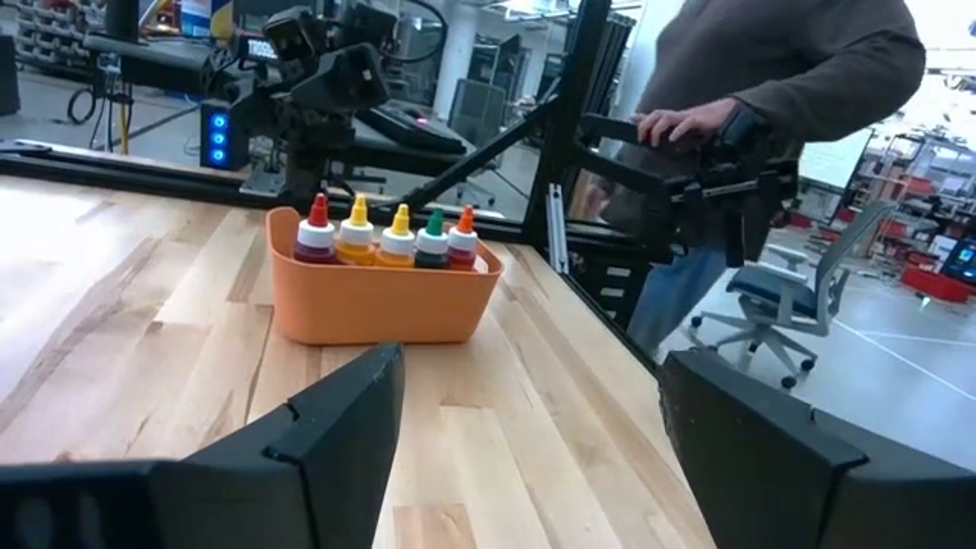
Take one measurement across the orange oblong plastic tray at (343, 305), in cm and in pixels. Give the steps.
True size ~ 18.6 cm
Edge pixels: (272, 271), (483, 309)
Apparent size = sqrt((483 - 272)**2 + (309 - 271)**2) = 214 px
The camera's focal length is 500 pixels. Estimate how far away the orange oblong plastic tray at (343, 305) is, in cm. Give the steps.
Depth = focal length * true size / apparent size = 500 * 18.6 / 214 = 43.5 cm
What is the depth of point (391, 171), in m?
0.837
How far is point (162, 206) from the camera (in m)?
0.600
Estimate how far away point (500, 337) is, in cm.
50.5
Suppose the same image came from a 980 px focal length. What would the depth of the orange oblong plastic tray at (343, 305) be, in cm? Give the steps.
Depth = focal length * true size / apparent size = 980 * 18.6 / 214 = 85.2 cm
